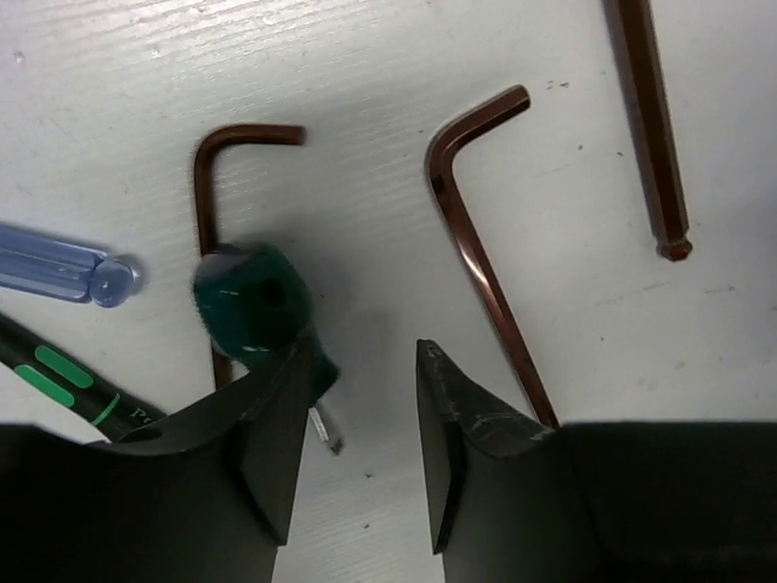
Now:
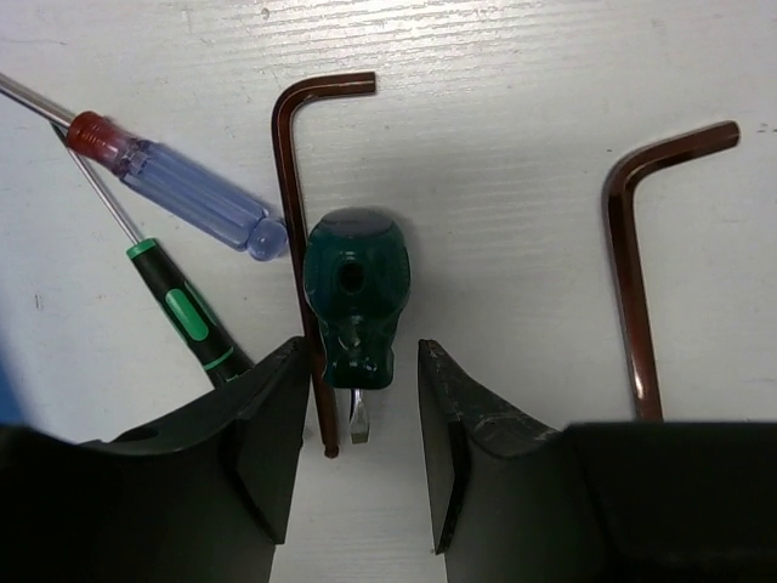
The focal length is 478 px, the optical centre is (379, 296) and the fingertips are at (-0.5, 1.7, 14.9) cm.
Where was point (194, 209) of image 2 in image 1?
[15, 274]
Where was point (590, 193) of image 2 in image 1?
[415, 175]
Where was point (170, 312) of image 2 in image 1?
[45, 368]
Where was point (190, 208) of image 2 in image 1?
[9, 274]
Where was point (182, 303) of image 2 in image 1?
[53, 358]
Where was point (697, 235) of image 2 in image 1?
[519, 191]
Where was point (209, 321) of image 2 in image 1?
[88, 371]
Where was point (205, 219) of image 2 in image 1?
[31, 280]
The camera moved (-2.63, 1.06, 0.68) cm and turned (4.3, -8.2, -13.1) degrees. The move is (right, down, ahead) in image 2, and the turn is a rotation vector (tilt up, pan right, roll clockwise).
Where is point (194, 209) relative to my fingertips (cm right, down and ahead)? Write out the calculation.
In image 1: (15, 274)
Lens distortion: small
Corrected for the turn = (15, 274) rotated by (-4.3, 8.2, 13.1) degrees = (123, 243)
Shift in x = 123 - 194 = -71 px
Pixels from centre = 123 - 379 = -256 px
Depth = (focal length · move right - pixels from centre · move ahead) / shift = (478 · (-2.63) - (-256) · 0.68) / (-71) = (-1257.14 - (-174.08)) / (-71) = -1083.06 / (-71) = 15.3 cm
Right of the camera = (x - centre x) · depth / focal length = (194 - 379) · 15.3 / 478 = -5.9 cm
Down from the camera = (y - centre y) · depth / focal length = (209 - 296) · 15.3 / 478 = -2.8 cm
Offset = (right, down, depth) - fingertips = (-5.9, -2.8, 15.3) - (-0.5, 1.7, 14.9) = (-5.4, -4.5, 0.4) cm
Between the fingers? no
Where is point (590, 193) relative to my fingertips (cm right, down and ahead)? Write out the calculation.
In image 1: (415, 175)
Lens distortion: small
Corrected for the turn = (415, 175) rotated by (-4.3, 8.2, 13.1) degrees = (506, 229)
Shift in x = 506 - 590 = -84 px
Pixels from centre = 506 - 379 = 127 px
Depth = (focal length · move right - pixels from centre · move ahead) / shift = (478 · (-2.63) - 127 · 0.68) / (-84) = (-1257.14 - 86.36) / (-84) = -1343.5 / (-84) = 16.0 cm
Right of the camera = (x - centre x) · depth / focal length = (590 - 379) · 16.0 / 478 = 7.1 cm
Down from the camera = (y - centre y) · depth / focal length = (193 - 296) · 16.0 / 478 = -3.4 cm
Offset = (right, down, depth) - fingertips = (7.1, -3.4, 16.0) - (-0.5, 1.7, 14.9) = (7.6, -5.1, 1.1) cm
Between the fingers? no
